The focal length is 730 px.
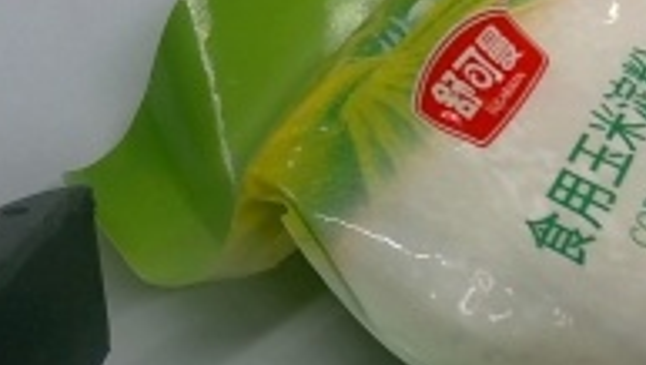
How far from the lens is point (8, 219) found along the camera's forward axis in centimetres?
8.8

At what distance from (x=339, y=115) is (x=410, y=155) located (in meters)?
0.014

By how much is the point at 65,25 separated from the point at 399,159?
72 mm

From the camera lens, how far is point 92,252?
9.5 centimetres

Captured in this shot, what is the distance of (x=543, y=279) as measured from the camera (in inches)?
4.40

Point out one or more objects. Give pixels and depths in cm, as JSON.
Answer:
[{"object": "bag", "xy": [570, 199], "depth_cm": 12.4}]

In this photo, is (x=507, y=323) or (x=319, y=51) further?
(x=319, y=51)

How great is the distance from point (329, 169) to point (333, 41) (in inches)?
1.11

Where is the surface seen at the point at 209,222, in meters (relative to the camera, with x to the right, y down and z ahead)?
(-0.018, 0.007, 0.117)

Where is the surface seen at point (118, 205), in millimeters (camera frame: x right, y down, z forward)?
(-34, 4, 122)

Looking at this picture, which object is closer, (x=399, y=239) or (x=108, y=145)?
(x=399, y=239)

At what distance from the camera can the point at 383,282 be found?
0.356 ft

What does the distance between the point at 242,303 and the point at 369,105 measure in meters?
0.041

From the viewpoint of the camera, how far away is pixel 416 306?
10.7cm

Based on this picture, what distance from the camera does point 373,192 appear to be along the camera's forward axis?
0.116 m

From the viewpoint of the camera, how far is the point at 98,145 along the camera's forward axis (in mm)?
134

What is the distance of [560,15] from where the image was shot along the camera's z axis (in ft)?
0.513
